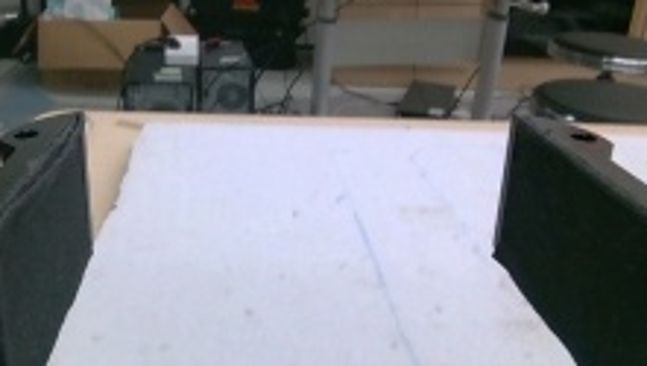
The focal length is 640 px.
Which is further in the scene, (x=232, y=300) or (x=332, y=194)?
(x=332, y=194)

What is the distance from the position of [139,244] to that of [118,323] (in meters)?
0.060

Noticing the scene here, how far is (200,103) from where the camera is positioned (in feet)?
5.421

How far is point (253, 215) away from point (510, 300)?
0.132 m

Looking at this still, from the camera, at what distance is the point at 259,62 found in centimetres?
290.2

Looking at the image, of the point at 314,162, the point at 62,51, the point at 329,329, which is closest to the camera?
the point at 329,329

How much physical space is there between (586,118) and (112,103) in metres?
1.702

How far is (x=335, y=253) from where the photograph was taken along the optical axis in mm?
318

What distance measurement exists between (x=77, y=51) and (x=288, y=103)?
878 mm

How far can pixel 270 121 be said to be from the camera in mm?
480

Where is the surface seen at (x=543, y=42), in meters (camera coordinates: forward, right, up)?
(2.880, 0.945, 0.620)

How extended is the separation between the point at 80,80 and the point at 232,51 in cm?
95.2

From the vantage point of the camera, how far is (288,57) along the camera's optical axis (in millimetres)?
2885

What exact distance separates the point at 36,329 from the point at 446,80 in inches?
112.09

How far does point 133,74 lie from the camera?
1561mm

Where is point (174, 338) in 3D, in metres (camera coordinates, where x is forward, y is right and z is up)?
(0.249, -0.059, -0.060)

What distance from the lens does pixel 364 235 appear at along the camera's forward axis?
336 millimetres

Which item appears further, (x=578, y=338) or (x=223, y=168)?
(x=223, y=168)

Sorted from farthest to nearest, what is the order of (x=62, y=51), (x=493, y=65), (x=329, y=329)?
(x=62, y=51) > (x=493, y=65) > (x=329, y=329)

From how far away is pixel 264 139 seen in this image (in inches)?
17.63

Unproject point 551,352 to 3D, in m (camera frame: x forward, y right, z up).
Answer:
(0.268, 0.087, -0.065)

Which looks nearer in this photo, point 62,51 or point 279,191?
point 279,191

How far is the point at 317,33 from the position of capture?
1.920 m
